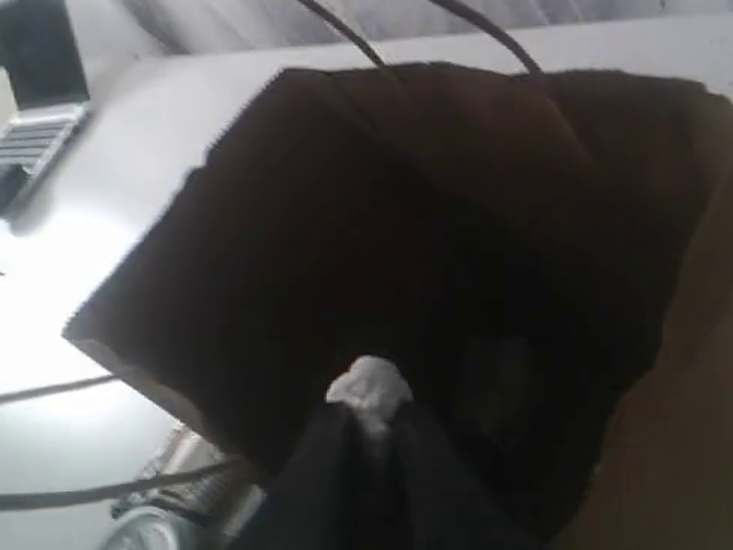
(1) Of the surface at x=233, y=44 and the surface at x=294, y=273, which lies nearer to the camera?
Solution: The surface at x=294, y=273.
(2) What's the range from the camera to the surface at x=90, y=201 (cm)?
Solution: Around 98.2 centimetres.
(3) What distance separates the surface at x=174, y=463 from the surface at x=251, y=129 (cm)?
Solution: Around 35.5 centimetres.
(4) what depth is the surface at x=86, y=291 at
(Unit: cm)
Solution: Around 85.7 centimetres.
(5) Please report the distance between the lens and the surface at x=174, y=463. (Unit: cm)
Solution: Around 58.4 centimetres.
